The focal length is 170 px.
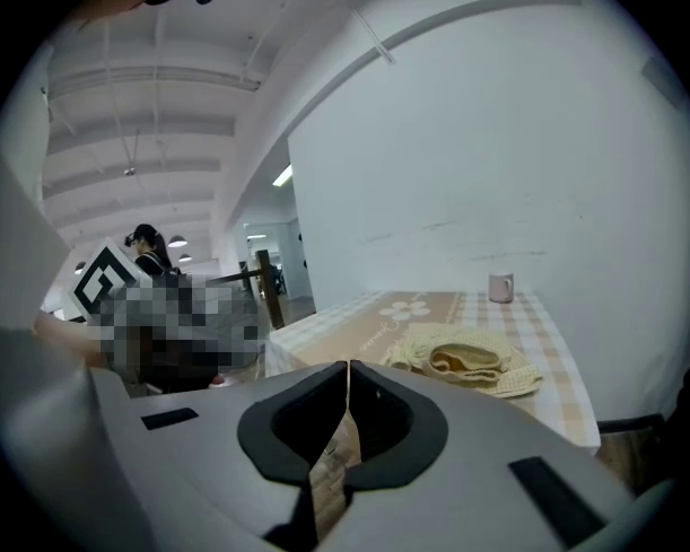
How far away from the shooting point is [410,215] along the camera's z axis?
716mm

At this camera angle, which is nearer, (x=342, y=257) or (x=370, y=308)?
(x=370, y=308)

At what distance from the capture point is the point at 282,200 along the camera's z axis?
13.465ft

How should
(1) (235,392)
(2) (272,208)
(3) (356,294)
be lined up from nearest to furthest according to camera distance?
(1) (235,392), (3) (356,294), (2) (272,208)

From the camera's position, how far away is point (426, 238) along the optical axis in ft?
2.265

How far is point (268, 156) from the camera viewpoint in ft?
4.830

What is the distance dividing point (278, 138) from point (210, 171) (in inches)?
132.71

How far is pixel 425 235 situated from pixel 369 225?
0.297 meters

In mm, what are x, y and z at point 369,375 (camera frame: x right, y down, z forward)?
(13, 53, 83)

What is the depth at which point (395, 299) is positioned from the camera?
71.2cm

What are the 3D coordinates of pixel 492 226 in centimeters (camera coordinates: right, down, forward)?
(54.0, -18.5, 50.1)

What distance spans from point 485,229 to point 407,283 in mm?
408

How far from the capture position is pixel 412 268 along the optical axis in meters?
0.759

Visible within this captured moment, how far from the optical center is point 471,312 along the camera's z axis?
0.439 meters

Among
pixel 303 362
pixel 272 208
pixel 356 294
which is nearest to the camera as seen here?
pixel 303 362

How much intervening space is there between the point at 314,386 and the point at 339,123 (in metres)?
1.268

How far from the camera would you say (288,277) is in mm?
4497

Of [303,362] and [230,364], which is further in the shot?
[303,362]

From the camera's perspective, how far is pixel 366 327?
0.498 metres

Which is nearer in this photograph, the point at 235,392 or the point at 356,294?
the point at 235,392

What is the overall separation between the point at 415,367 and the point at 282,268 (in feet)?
15.018

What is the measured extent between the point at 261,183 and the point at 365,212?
6.271 feet

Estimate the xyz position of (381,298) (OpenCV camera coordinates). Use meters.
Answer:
(0.167, 0.104, 0.773)
